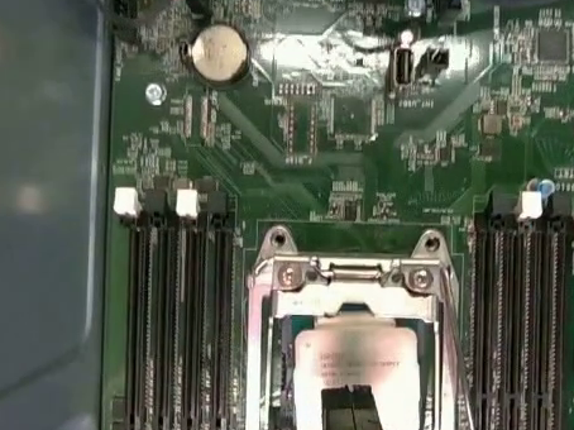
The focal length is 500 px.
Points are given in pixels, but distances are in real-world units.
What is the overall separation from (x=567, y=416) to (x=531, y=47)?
0.439ft

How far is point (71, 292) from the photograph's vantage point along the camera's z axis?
0.169 m

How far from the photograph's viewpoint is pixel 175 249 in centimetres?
18.2

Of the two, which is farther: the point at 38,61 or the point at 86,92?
the point at 86,92

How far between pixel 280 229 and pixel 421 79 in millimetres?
76

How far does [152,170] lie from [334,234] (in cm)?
7.0

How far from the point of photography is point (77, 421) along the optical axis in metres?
0.176

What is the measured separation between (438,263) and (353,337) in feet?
0.129

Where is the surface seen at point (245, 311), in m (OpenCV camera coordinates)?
(-0.014, 0.035, 0.182)

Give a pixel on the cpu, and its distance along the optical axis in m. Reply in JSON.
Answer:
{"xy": [354, 357], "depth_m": 0.173}

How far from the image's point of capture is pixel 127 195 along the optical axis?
6.63 inches

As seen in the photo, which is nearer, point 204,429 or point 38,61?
point 38,61

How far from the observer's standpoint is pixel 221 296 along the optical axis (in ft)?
0.598

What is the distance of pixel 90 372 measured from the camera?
18.1cm

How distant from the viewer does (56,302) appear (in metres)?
0.159

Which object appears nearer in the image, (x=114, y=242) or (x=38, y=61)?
(x=38, y=61)

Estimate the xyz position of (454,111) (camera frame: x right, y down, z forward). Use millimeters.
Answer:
(62, -38, 180)

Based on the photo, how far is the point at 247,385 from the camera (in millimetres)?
182
